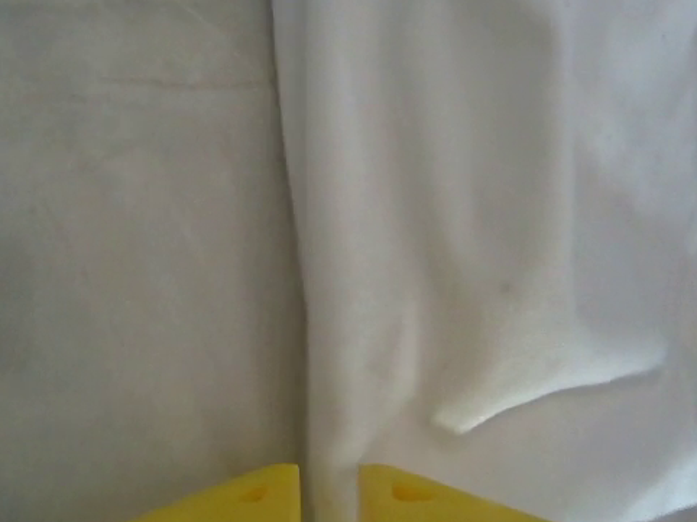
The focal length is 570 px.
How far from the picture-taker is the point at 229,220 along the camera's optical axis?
9.8cm

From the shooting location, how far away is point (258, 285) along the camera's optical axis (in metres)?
0.101

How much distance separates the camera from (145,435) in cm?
8.7

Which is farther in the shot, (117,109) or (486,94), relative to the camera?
(486,94)

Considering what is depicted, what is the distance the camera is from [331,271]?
0.108 meters

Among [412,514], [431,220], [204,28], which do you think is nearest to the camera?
[412,514]

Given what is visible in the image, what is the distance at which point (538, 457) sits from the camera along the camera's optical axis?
0.471 feet

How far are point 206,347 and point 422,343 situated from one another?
0.162ft

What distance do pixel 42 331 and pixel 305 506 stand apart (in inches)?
2.23

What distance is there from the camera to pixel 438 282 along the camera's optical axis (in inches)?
4.96

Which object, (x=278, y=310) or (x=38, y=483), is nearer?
(x=38, y=483)

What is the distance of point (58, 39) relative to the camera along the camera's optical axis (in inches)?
3.29

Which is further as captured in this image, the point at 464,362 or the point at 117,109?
the point at 464,362

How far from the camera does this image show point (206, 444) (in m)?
0.093

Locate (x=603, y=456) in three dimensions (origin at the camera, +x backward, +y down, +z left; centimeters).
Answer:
(-15.7, 5.4, -7.0)

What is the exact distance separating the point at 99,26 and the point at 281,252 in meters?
0.047

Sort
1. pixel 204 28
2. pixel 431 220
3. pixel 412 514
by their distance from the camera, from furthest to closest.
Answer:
pixel 431 220
pixel 204 28
pixel 412 514

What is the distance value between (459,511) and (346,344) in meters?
0.041

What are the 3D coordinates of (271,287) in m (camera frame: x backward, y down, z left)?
(-0.102, 0.005, 0.014)

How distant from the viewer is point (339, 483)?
4.10 inches

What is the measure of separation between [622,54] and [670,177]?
45 millimetres

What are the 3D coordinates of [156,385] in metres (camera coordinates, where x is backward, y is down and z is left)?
(-0.088, 0.020, 0.031)

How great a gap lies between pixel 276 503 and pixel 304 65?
77mm
